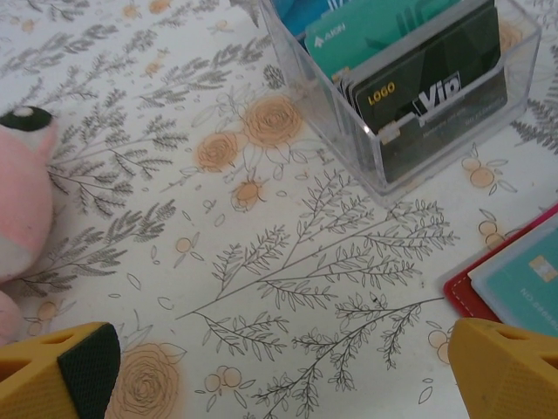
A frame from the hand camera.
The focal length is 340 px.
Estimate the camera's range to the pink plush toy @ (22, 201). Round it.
18 cm

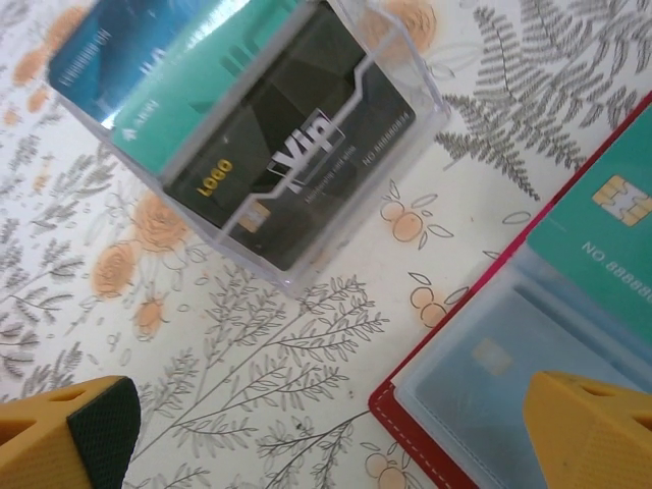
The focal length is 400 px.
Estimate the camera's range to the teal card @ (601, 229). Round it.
10 cm

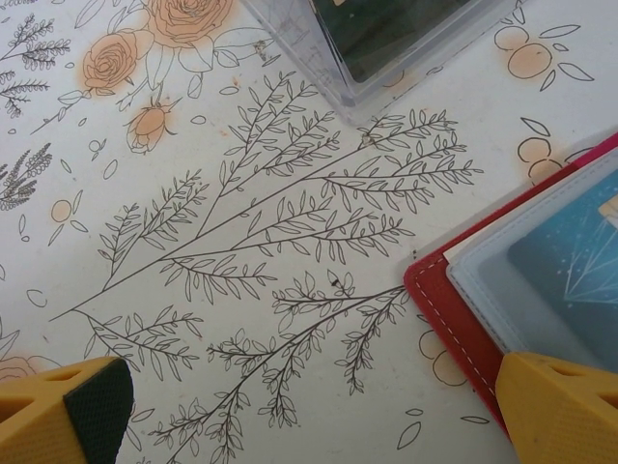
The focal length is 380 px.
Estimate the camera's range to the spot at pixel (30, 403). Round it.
7 cm

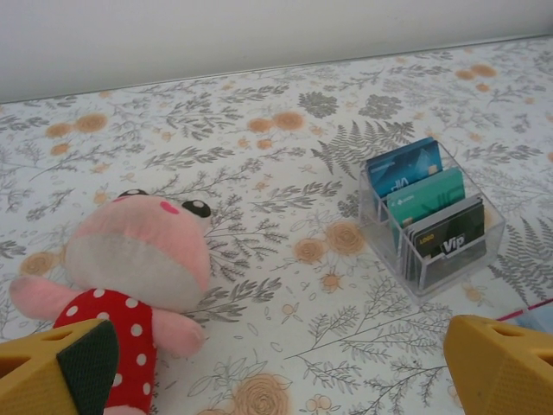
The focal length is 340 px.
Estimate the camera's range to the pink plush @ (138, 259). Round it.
24 cm

